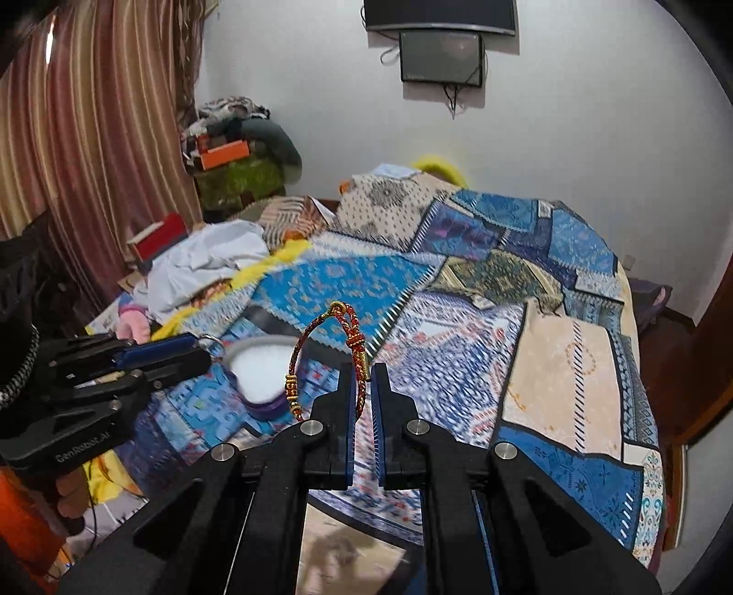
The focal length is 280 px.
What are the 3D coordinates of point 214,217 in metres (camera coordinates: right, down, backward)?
(-0.942, -0.564, -1.651)

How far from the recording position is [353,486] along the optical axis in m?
0.18

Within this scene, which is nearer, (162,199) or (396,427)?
(396,427)

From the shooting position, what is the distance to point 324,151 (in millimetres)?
1554

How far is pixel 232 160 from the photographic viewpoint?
1.33 metres

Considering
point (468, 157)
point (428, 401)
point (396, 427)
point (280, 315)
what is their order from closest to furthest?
point (396, 427), point (428, 401), point (280, 315), point (468, 157)

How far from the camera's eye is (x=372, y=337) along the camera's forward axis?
0.36 m

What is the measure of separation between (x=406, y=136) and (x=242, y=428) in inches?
59.28

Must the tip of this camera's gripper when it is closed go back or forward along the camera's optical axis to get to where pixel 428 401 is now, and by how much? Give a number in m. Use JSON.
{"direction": "forward", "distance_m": 0.105}

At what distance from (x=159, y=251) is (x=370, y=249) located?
976 mm

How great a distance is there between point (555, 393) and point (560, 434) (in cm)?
5.8

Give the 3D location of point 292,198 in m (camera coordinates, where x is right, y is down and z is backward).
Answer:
(-0.269, -0.440, -1.118)

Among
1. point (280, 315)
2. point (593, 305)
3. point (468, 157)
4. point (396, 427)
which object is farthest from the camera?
point (468, 157)

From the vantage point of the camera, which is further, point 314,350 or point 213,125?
point 213,125

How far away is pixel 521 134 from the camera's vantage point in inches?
39.91

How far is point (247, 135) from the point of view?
1.33 metres

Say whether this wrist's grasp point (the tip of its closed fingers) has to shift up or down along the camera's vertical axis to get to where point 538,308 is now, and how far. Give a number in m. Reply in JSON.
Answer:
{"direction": "up", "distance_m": 0.028}

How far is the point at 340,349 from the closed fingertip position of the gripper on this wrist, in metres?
0.22

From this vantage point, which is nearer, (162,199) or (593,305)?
(593,305)

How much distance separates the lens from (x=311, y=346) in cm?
35.2

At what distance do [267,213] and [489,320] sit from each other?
3.460 ft

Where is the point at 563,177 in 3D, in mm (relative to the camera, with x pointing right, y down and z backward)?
(1032, -627, -1031)

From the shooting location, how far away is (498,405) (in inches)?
9.16

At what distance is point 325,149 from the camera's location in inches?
60.77

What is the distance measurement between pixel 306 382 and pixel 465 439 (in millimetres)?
183

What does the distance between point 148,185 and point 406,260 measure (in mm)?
1754

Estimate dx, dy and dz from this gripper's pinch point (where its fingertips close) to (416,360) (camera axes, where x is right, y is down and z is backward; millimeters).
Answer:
(60, 23, -152)
